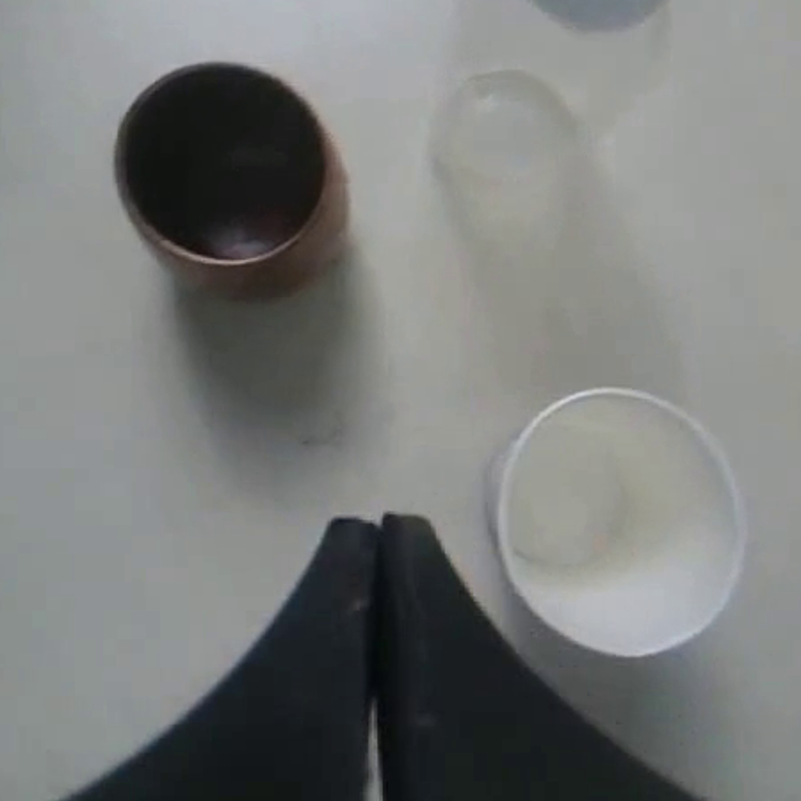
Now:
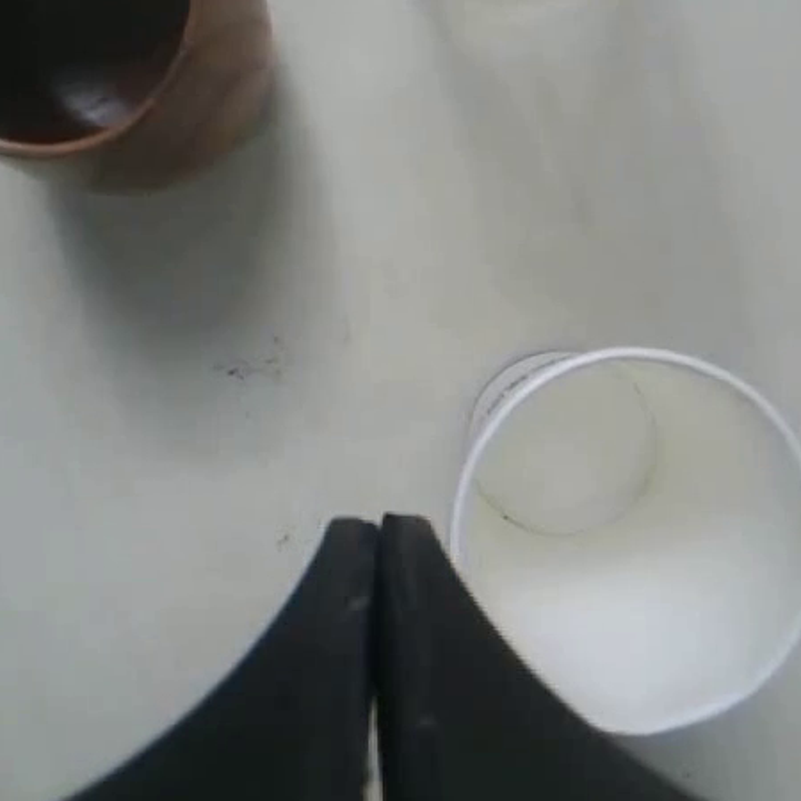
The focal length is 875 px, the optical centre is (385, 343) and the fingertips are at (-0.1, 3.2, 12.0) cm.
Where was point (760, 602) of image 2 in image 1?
[702, 576]
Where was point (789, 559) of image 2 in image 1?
[719, 544]
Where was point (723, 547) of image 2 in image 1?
[675, 550]
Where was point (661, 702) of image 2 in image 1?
[638, 644]
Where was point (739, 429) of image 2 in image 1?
[677, 451]
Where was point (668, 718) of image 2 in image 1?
[643, 649]
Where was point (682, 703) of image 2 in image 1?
[653, 643]
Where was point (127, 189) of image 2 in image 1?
[254, 299]
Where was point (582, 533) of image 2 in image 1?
[574, 565]
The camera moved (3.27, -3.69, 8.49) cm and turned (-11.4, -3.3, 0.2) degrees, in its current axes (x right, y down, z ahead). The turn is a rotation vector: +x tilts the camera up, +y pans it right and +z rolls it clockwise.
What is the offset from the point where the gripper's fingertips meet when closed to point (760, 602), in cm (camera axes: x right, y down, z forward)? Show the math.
Match in image 1: (702, 576)
Lens distortion: small
Without the rotation = (702, 576) rotated by (11.4, 3.3, -0.2) degrees = (750, 399)
Parallax in y = 399 - 602 = -203 px
Pixels from centre = 399 - 343 = 56 px
Depth = (focal length × move down - pixels from centre × move ahead) / parallax = (875 × (-3.69) - 56 × 8.49) / (-203) = (-3228.75 - 475.44) / (-203) = -3704.19 / (-203) = 18.2 cm
Right of the camera = (x - centre x) × depth / focal length = (760 - 385) × 18.2 / 875 = 7.8 cm
Down from the camera = (y - centre y) × depth / focal length = (602 - 343) × 18.2 / 875 = 5.4 cm
Offset = (right, down, depth) - fingertips = (7.8, 5.4, 18.2) - (-0.1, 3.2, 12.0) = (7.9, 2.2, 6.2) cm
Is that point where the fingertips would close? no
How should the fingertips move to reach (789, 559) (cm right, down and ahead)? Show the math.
Match in image 1: (719, 544)
Lens distortion: small
Without the rotation = (719, 544) rotated by (11.4, 3.3, -0.2) degrees = (769, 368)
Parallax in y = 368 - 559 = -191 px
Pixels from centre = 368 - 343 = 25 px
Depth = (focal length × move down - pixels from centre × move ahead) / parallax = (875 × (-3.69) - 25 × 8.49) / (-191) = (-3228.75 - 212.25) / (-191) = -3441 / (-191) = 18.0 cm
Right of the camera = (x - centre x) × depth / focal length = (789 - 385) × 18.0 / 875 = 8.3 cm
Down from the camera = (y - centre y) × depth / focal length = (559 - 343) × 18.0 / 875 = 4.4 cm
Offset = (right, down, depth) - fingertips = (8.3, 4.4, 18.0) - (-0.1, 3.2, 12.0) = (8.4, 1.2, 6.0) cm
Is that point where the fingertips would close? no
